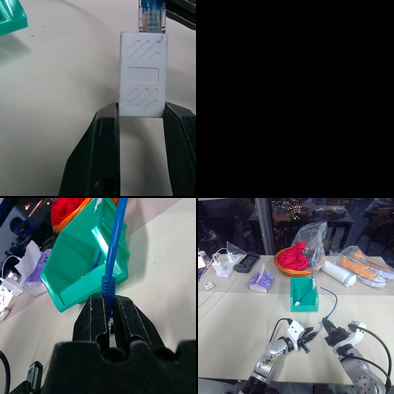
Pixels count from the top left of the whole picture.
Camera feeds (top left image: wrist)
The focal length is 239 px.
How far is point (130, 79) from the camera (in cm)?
9.7
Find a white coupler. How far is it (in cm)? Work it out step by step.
Pixel: (142, 75)
Endpoints: (142, 116), (144, 32)
Size in pixels = sqrt((144 - 142)^2 + (116 - 32)^2) = 84 px
Real size ≈ 3.4 cm
Distance = focal length * real size / size in pixels = 239 * 3.4 / 84 = 9.7 cm
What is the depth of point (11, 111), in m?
0.128
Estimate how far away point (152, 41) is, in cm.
9.5
